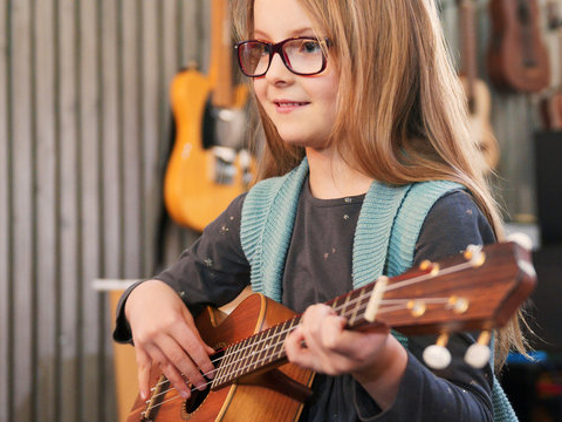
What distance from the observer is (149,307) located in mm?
1017

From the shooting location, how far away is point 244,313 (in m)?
0.91

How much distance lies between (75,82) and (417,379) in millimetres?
2176

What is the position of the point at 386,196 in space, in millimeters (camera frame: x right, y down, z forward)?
(127, -18, 853)

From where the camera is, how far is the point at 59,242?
2510mm

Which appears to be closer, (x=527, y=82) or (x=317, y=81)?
(x=317, y=81)

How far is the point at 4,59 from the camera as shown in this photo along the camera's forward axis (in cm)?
244

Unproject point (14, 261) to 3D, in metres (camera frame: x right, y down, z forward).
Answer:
(-0.91, 0.17, 2.43)

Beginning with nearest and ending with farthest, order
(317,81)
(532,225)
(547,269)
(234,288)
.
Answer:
(317,81)
(234,288)
(547,269)
(532,225)

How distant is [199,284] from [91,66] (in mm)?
1759

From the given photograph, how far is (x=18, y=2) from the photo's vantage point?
97.6 inches

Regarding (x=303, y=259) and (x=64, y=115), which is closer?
(x=303, y=259)

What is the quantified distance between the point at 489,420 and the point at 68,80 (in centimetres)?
217

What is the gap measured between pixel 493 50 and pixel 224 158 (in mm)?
1647

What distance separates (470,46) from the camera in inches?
130

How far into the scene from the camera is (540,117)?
366 cm

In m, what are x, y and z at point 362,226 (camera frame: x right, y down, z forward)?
(0.10, 0.02, 0.85)

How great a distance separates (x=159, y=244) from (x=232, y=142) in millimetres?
472

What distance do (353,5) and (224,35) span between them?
183 cm

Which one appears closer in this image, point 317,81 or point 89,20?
point 317,81

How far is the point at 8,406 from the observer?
241 cm

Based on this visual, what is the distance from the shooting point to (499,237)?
0.88m

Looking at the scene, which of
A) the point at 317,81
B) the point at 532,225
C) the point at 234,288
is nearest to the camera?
the point at 317,81
